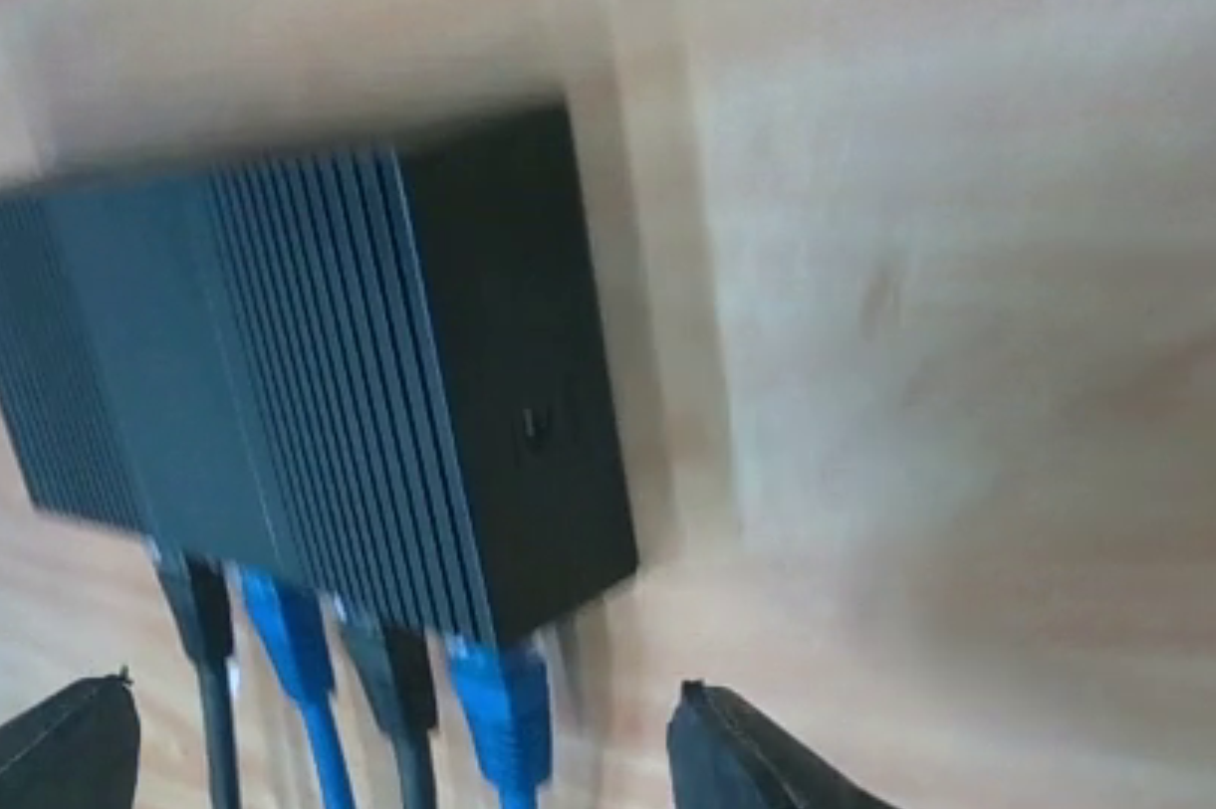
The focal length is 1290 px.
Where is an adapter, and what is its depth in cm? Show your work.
Location: (288, 332)
Endpoints: (251, 159), (317, 590)
Size in pixels = sqrt((317 - 251)^2 + (590 - 159)^2) = 436 px
Actual size ≈ 6.4 cm
Distance = focal length * actual size / size in pixels = 1290 * 6.4 / 436 = 18.9 cm
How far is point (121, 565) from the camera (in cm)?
31.5
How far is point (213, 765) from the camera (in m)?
0.275
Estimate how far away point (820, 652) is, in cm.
16.4
